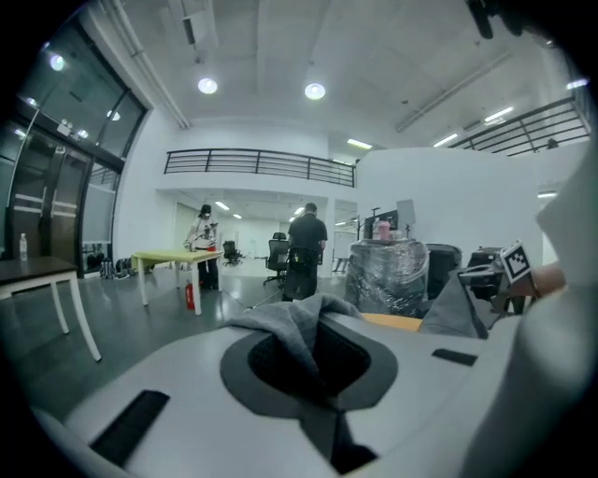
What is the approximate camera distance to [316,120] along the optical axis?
12.954ft

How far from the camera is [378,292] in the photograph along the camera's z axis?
94.2cm

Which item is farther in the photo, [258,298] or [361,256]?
[258,298]

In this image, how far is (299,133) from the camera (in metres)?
3.962

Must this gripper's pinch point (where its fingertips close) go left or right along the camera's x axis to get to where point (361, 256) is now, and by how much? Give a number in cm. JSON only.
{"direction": "right", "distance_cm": 51.2}

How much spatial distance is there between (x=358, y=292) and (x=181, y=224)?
6374mm

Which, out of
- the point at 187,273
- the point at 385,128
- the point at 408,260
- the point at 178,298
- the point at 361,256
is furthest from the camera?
the point at 385,128

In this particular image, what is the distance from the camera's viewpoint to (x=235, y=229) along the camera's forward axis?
22.363 feet

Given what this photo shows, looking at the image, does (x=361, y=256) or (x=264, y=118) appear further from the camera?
(x=264, y=118)

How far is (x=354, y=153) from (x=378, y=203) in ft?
12.130

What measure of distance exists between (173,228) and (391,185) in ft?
22.195

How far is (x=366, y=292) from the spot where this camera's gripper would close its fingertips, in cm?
113.3

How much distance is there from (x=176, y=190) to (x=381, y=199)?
19.067 feet

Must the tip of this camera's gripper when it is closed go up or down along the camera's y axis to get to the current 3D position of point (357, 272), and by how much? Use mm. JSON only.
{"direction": "down", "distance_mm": 228}

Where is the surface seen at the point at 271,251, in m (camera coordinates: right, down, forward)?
(-0.715, 0.256, 3.283)

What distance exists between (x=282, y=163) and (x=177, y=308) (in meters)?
4.096

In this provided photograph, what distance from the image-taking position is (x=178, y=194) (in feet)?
12.685

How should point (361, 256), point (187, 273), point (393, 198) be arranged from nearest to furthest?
point (361, 256)
point (393, 198)
point (187, 273)

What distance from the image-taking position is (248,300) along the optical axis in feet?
6.935

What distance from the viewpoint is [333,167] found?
406.2 centimetres

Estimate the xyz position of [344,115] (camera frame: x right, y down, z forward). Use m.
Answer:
(1.510, -4.473, 3.935)

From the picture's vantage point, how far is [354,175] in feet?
13.632

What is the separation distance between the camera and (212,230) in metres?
2.405

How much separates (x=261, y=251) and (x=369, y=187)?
5671mm

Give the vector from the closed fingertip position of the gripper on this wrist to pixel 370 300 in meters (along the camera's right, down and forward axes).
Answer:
(0.530, 0.413, 0.890)

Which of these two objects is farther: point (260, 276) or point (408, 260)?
point (260, 276)

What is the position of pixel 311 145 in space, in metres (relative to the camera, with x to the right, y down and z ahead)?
(0.316, -3.080, 4.033)
